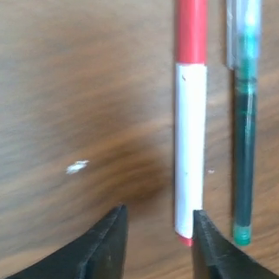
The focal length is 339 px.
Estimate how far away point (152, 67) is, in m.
0.151
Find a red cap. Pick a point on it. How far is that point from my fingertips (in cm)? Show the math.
Where the fingertips would meet: at (158, 216), depth ≈ 14.8 cm
Red cap: at (192, 26), depth ≈ 14.1 cm
Forward = object depth - fingertip depth = 14.1 - 14.8 = -0.7 cm
Right of the fingertips ≈ 1.5 cm
Down from the fingertips ≈ -8.1 cm
Straight-line distance = √(forward² + right² + down²) = √((-0.7)² + 1.5² + (-8.1)²) = 8.3 cm
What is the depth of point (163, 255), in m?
0.189
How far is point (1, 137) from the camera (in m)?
0.146
